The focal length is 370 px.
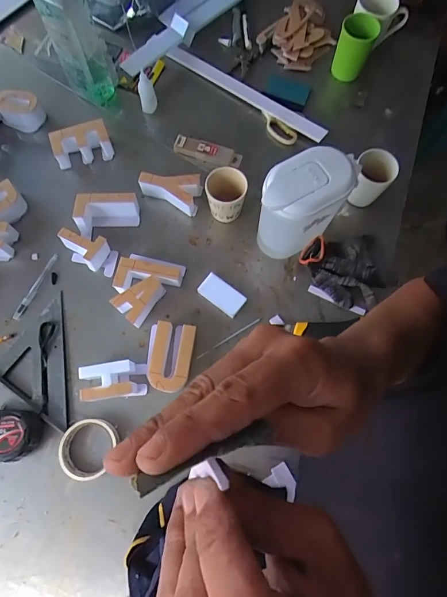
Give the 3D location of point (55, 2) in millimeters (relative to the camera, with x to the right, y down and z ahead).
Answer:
(-295, -520, 647)

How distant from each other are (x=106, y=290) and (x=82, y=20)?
0.51 m

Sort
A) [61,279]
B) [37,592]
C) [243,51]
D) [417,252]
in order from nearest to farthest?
1. [37,592]
2. [61,279]
3. [243,51]
4. [417,252]

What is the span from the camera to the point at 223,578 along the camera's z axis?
0.383 ft

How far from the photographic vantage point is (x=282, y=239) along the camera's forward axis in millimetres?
632

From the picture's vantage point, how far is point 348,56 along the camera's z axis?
0.82 metres

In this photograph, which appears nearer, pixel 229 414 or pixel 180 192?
pixel 229 414

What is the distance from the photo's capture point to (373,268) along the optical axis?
0.69 metres

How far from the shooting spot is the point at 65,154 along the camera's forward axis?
764mm

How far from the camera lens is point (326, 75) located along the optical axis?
0.87 meters

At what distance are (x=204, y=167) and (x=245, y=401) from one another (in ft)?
2.34

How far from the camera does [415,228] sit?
153.2cm

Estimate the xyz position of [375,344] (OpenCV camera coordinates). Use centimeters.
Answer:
(10.7, 3.2, 25.9)

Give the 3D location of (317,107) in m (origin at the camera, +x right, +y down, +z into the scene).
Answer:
(0.206, -0.417, 0.806)

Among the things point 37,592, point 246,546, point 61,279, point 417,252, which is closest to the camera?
point 246,546

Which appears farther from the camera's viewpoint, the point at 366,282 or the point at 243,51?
the point at 243,51

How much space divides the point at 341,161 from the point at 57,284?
1.785 feet

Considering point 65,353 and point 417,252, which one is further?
point 417,252

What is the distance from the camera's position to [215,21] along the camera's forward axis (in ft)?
2.91

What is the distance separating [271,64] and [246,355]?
928mm

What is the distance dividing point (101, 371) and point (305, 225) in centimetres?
40.5

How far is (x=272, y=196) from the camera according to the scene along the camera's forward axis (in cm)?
53.0

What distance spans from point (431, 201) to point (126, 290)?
141.1cm
